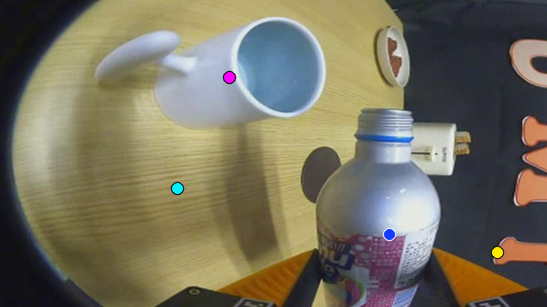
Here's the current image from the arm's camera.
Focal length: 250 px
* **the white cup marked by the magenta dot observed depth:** 12.1 cm
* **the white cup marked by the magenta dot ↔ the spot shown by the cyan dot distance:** 10.6 cm
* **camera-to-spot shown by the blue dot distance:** 9.3 cm
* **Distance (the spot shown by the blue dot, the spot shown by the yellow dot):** 77.2 cm
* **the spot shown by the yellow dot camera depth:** 45.6 cm
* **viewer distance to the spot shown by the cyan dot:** 17.9 cm
